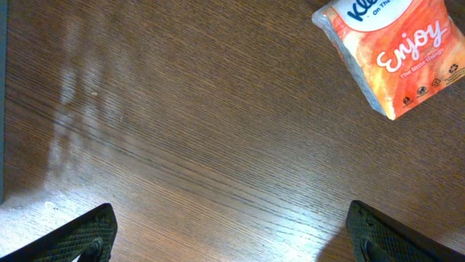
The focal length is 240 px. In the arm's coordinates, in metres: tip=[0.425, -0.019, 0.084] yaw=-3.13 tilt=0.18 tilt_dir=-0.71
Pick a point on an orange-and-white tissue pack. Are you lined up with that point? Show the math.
Orange-and-white tissue pack: pixel (397, 39)
Going straight down, the gripper lands at: (248, 136)
Gap right in the picture ≈ 0.075 m
Gap up in the picture ≈ 0.068 m
Picture right, in the arm's axes = (cos(yaw), sin(yaw)) = (cos(-3.13), sin(-3.13)) = (-1.000, -0.012)
Picture up, in the arm's axes = (-sin(yaw), cos(yaw)) = (0.012, -1.000)
Move = gap right × picture right + gap up × picture up = 0.075 × (-1.000, -0.012) + 0.068 × (0.012, -1.000) = (-0.074, -0.069) m
Target = tip + move = (0.425, -0.019) + (-0.074, -0.069) = (0.351, -0.088) m
Length of the move = √((-0.074)² + (-0.069)²) = 0.101 m
Lined up (within 0.02 m)? 0.101 ≥ 0.02, so no
